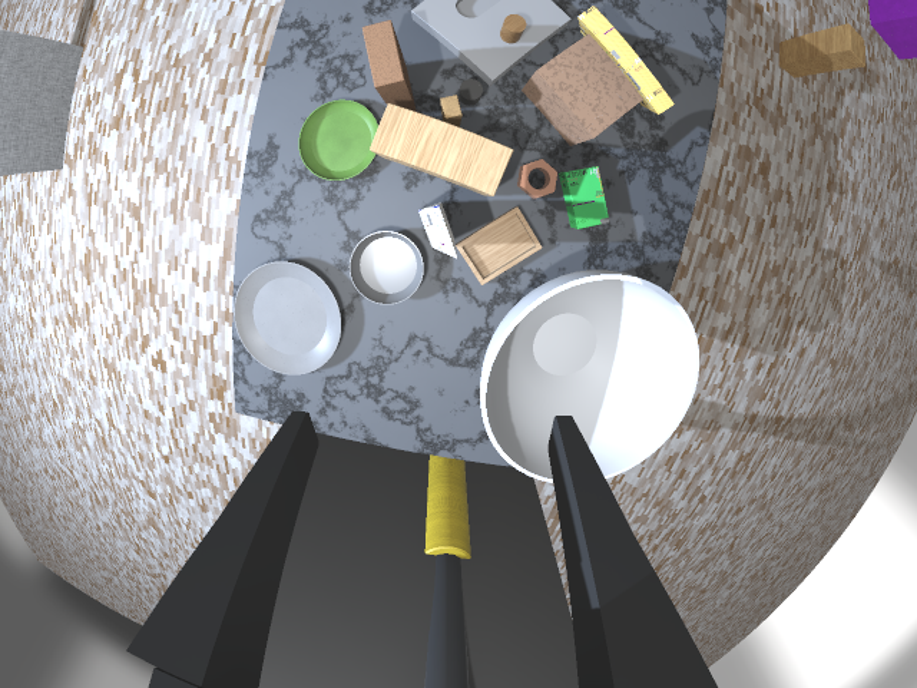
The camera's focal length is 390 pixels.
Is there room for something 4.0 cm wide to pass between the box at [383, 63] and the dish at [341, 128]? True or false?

False

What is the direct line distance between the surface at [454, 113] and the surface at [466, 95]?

5.7 cm

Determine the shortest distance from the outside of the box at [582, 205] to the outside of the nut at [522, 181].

0.7 cm

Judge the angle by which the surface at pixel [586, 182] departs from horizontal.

0 degrees

